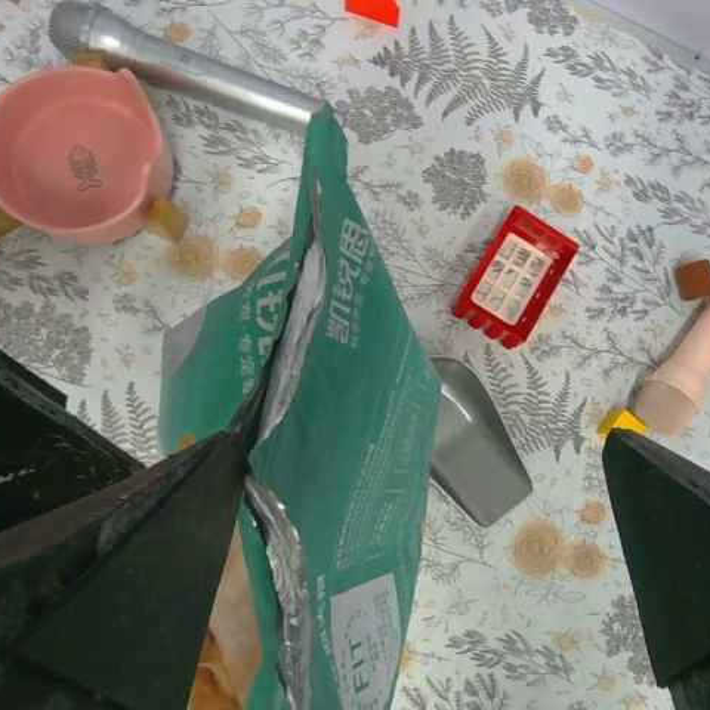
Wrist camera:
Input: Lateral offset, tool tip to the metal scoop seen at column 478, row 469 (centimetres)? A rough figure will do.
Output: right: 4 centimetres
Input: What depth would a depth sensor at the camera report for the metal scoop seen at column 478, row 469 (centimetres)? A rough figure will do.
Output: 50 centimetres
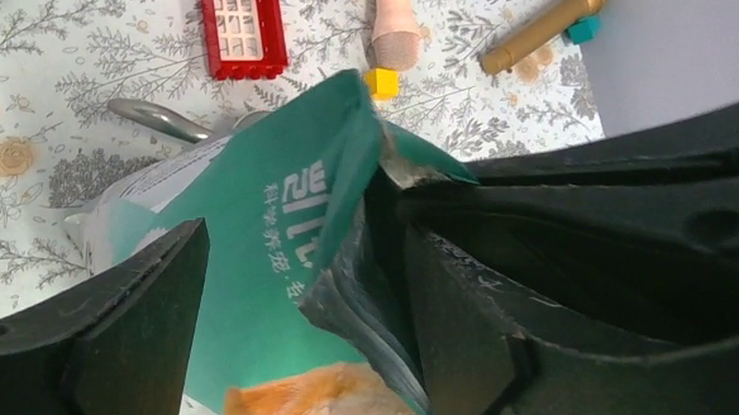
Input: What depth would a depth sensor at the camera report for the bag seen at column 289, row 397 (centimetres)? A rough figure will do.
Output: 19 centimetres
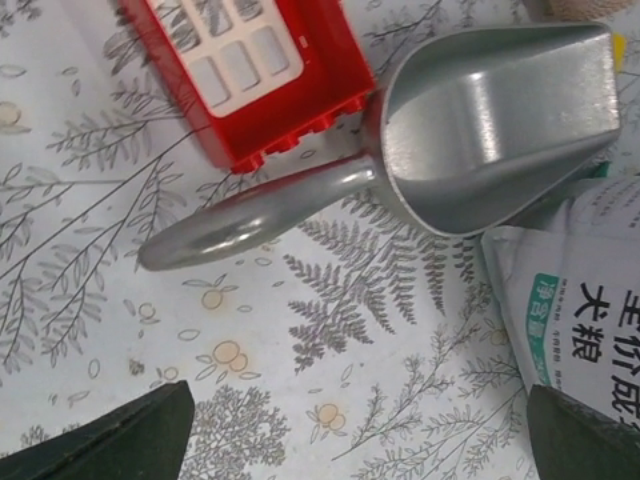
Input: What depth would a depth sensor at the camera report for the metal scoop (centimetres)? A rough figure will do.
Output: 28 centimetres
